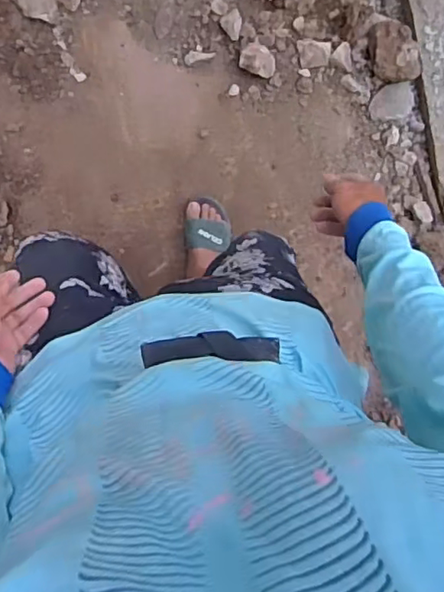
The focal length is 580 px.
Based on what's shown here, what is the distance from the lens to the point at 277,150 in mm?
1417

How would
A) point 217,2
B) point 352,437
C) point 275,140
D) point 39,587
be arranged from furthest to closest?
point 275,140 → point 217,2 → point 352,437 → point 39,587

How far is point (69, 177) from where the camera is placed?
4.632 feet

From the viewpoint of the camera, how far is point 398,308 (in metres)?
0.52

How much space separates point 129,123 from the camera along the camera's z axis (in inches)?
54.76

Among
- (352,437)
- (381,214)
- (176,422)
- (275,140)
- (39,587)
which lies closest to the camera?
(39,587)

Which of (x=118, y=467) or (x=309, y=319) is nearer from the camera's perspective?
(x=118, y=467)

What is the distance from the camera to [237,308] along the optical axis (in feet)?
1.97

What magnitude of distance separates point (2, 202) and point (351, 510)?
1.31m

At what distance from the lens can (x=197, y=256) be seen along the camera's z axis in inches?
54.65

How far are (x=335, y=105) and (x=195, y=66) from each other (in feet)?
1.20

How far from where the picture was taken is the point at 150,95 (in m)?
1.37

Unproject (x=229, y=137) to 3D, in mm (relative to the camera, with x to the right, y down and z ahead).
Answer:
(19, -398, 1403)

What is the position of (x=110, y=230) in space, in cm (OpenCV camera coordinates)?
(-27.4, -16.6, 143.4)

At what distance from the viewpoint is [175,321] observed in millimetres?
589

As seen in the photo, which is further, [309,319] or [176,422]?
[309,319]

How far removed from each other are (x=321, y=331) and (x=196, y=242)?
31.37 inches

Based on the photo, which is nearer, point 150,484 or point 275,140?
point 150,484

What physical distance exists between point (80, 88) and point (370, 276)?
3.405 ft

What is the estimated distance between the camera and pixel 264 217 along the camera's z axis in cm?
145.4

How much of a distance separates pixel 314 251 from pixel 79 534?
122.9cm

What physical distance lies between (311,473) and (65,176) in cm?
125.2

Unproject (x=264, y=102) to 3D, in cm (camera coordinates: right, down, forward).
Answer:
(10.6, -48.3, 138.5)
